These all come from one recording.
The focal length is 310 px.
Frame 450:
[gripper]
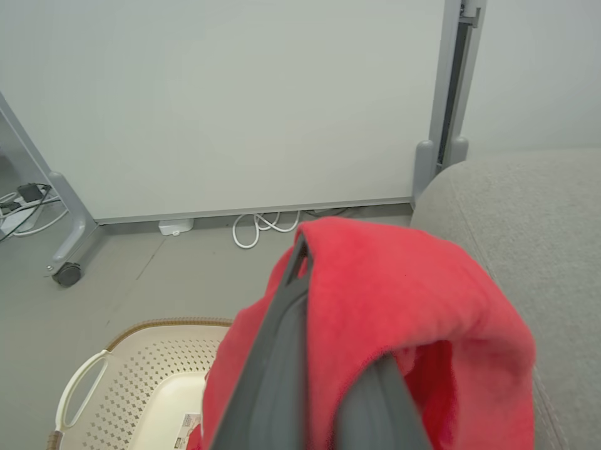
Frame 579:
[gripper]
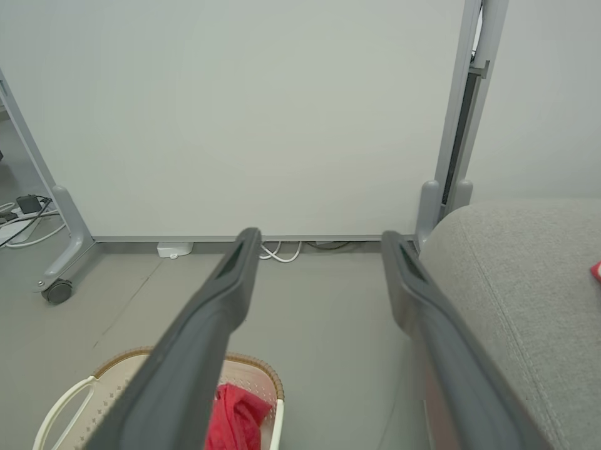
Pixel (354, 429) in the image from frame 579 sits 51.0 centimetres from the camera.
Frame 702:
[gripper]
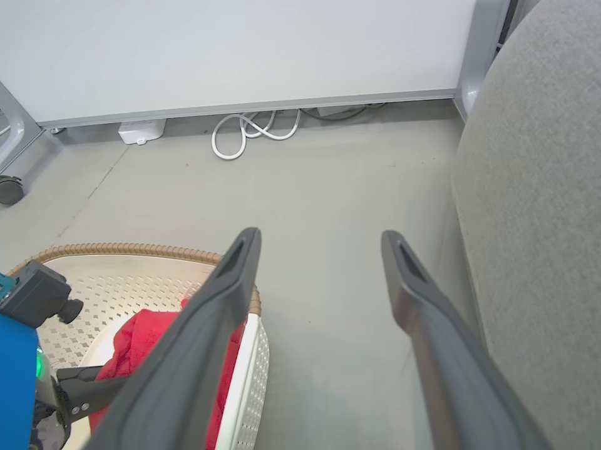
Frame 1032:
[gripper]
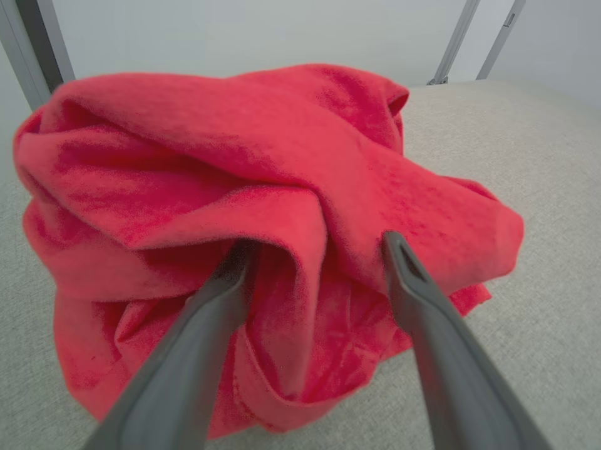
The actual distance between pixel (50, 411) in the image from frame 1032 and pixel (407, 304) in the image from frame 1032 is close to 18.2 centimetres.
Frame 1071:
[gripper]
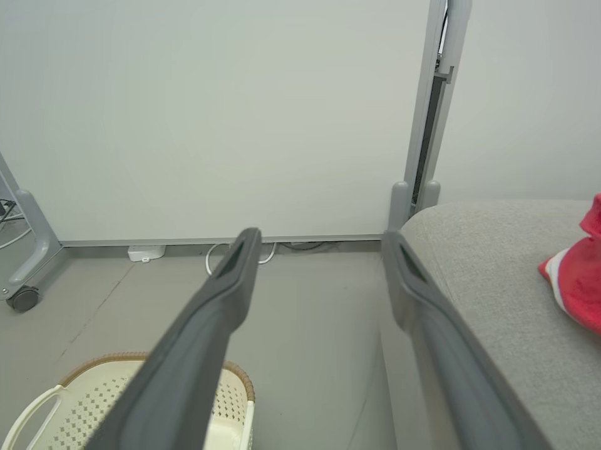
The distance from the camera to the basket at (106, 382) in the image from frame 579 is 46.7 centimetres.
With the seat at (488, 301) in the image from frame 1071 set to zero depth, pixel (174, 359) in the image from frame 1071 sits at -22.4 centimetres.
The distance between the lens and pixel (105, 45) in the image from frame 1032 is 50.0 centimetres.
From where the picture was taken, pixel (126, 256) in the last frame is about 93.7 centimetres away.
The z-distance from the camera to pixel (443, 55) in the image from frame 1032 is 98.3 centimetres.
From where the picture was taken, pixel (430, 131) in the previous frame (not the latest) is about 38.7 centimetres away.
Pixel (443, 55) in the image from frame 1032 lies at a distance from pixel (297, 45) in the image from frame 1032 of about 59.7 centimetres.
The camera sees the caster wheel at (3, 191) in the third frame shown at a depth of 64.9 centimetres.
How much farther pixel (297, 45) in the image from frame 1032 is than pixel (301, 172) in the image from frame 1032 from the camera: 59.3 centimetres.
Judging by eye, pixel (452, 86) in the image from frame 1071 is 60.9 centimetres from the camera.
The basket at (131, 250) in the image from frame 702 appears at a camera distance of 33.0 centimetres.
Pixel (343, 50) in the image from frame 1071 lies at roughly 58.6 centimetres from the camera.
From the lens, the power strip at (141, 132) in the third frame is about 72.7 centimetres away.
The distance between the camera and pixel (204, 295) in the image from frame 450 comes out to 75.5 centimetres.
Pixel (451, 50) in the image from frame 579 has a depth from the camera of 55.9 centimetres.
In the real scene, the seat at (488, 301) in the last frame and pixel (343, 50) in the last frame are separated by 52.3 centimetres, point to point.
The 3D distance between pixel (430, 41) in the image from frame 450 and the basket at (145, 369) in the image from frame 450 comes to 80.4 centimetres.
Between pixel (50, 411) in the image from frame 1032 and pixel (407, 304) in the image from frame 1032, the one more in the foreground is pixel (407, 304) in the image from frame 1032.
